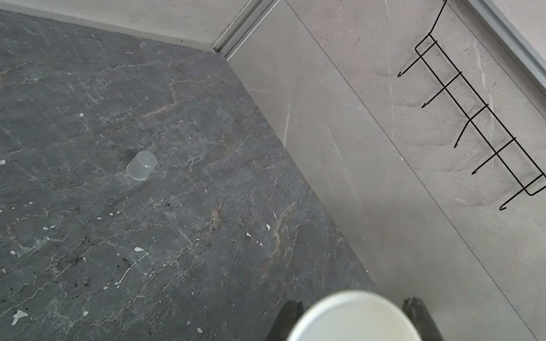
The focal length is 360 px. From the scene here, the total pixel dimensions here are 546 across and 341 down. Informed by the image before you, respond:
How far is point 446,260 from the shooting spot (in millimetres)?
683

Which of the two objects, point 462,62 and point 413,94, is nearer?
point 462,62

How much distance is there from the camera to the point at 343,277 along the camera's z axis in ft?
2.150

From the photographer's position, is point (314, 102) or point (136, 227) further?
point (314, 102)

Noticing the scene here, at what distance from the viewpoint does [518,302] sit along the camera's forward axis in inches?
24.31

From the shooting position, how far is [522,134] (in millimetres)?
568

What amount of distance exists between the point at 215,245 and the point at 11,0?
401mm

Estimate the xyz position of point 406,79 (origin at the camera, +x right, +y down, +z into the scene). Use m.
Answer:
(0.271, -0.172, 0.673)

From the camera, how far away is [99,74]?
1.835ft

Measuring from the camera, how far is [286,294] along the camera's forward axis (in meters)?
0.545

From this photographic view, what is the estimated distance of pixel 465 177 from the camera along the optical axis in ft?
2.090

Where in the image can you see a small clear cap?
(141, 166)

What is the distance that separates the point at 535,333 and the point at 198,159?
0.664 m

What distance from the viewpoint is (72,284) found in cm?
38.9

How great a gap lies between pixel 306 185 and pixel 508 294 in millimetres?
437

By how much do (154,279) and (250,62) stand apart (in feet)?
1.850

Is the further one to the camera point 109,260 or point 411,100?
point 411,100

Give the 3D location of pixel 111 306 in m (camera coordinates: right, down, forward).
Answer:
(-0.143, 0.115, 0.398)
